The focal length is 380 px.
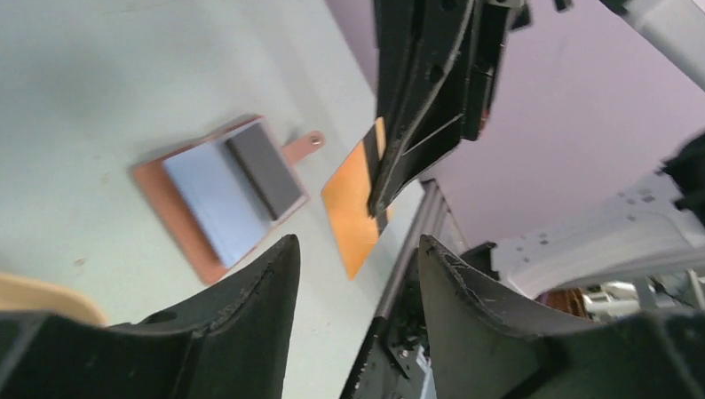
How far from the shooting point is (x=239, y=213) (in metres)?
0.33

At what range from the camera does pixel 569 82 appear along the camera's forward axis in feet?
1.99

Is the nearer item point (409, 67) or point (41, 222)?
point (409, 67)

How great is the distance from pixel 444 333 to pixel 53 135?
0.874ft

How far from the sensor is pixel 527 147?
683 millimetres

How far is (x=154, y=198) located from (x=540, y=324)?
28.1cm

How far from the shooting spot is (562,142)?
0.66 meters

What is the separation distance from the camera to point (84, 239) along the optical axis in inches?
9.43

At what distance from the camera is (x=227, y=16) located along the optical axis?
41.1 centimetres

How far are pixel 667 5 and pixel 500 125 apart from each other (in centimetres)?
46.6

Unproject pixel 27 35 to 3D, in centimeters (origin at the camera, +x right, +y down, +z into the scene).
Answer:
(-20.7, -10.5, 24.6)

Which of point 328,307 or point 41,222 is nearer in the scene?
point 41,222

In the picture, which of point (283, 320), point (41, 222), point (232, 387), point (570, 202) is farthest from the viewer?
point (570, 202)

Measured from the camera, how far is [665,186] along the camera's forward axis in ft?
1.12

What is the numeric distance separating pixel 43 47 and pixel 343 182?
0.23 meters

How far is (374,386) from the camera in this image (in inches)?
16.73

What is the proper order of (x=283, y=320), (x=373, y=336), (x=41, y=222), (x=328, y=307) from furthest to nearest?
1. (x=373, y=336)
2. (x=328, y=307)
3. (x=41, y=222)
4. (x=283, y=320)

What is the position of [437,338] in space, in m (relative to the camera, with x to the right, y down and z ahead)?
(0.024, 0.039, 0.107)

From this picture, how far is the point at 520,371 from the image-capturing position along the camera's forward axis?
5.2 cm

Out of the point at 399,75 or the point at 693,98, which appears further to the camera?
the point at 693,98

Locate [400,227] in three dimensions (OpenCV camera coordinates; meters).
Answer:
(0.077, 0.045, 0.604)

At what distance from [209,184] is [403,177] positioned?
168 millimetres

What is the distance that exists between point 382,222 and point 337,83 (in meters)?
0.39
